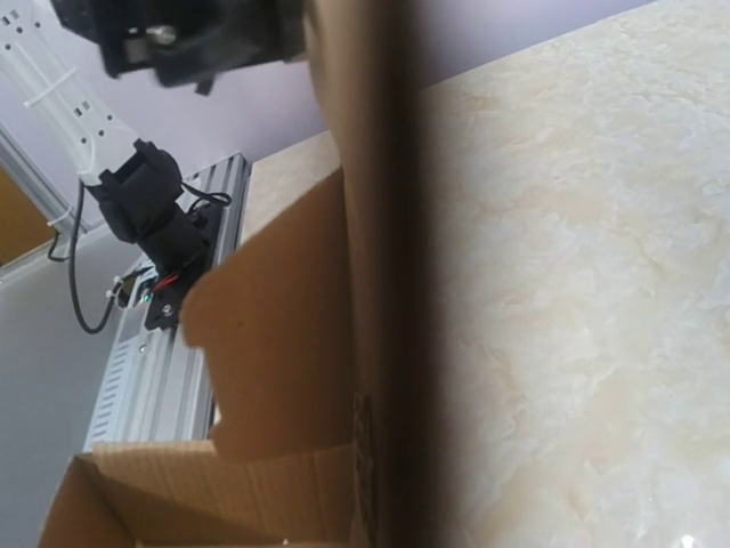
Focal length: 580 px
> For point (447, 94) and point (462, 375), which is farther from the camera?
1) point (447, 94) 2) point (462, 375)
1
> Can you measure point (462, 375) to point (447, 94)?
1) 40.8 cm 2) 71.4 cm 3) 125.0 cm 4) 218.7 cm
1
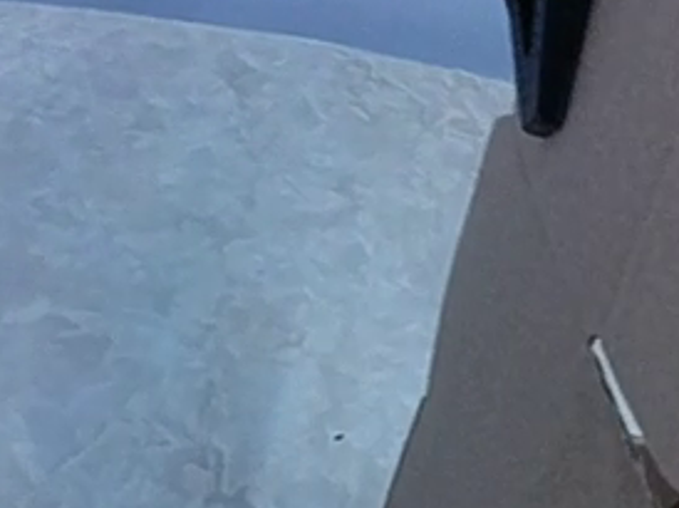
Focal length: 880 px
> For point (58, 323) and point (484, 65), which is farther from the camera?
1) point (484, 65) 2) point (58, 323)
1
> Can you measure point (484, 65) to point (345, 350)?
1) 21.0 cm 2) 38.2 cm 3) 11.5 cm 4) 6.3 cm
2
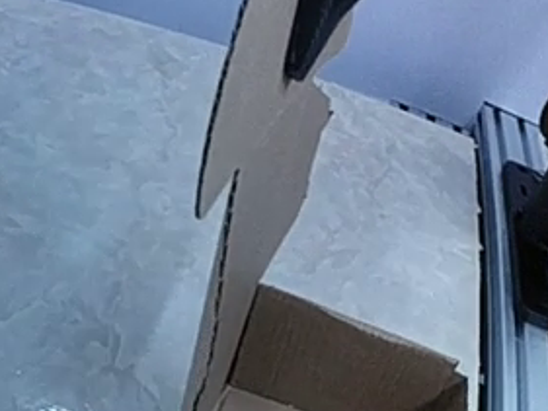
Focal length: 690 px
> For point (387, 238) and point (20, 2), which is farther from the camera?
1) point (20, 2) 2) point (387, 238)
1
> Can you measure point (408, 152) to point (387, 238)?
1) 26.3 cm 2) 53.7 cm 3) 12.9 cm
3
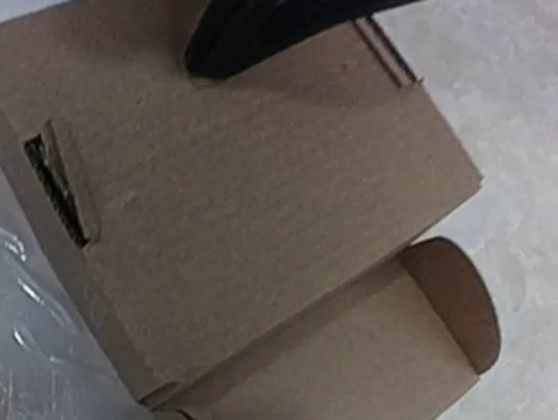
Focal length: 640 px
> For point (327, 401) and point (295, 203), which is farther from the camera?
1) point (327, 401) 2) point (295, 203)
1
> Can you measure point (295, 203) to point (320, 417)?
1) 7.9 cm 2) 15.9 cm
1
